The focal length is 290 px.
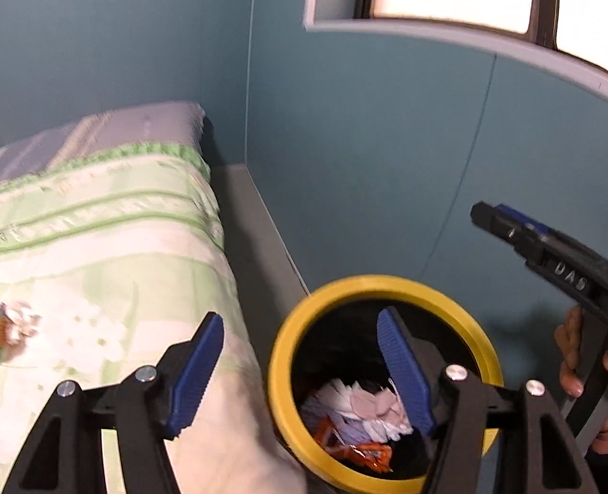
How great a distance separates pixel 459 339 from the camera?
331 millimetres

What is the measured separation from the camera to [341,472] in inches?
7.58

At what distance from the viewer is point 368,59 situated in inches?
19.55

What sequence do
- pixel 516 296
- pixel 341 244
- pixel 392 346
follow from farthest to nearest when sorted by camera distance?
pixel 341 244 > pixel 516 296 > pixel 392 346

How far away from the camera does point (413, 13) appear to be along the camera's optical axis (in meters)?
0.534

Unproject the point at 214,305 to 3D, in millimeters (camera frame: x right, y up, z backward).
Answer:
(-120, -78, -375)

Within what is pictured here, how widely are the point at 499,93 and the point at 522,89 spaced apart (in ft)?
0.122

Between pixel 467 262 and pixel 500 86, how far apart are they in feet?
0.831

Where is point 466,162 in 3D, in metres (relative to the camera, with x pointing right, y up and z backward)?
(0.228, 0.117, -0.353)

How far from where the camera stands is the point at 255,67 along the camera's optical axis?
128.7cm

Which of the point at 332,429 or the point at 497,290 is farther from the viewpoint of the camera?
the point at 332,429

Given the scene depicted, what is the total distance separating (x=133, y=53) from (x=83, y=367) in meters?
1.584

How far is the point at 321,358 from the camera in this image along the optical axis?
0.411m

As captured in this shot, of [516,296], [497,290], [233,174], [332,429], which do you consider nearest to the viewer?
[516,296]

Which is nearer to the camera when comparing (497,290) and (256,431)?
(256,431)

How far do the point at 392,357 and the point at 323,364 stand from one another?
0.360 metres

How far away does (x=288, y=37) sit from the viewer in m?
0.844

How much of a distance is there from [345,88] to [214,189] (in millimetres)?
1121

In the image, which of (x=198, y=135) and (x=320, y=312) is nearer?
(x=320, y=312)

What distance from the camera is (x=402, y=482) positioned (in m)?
0.185

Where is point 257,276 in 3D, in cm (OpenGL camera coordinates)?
(-17.5, -11.1, -110.2)

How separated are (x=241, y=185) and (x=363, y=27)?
4.022 feet

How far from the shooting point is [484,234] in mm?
347
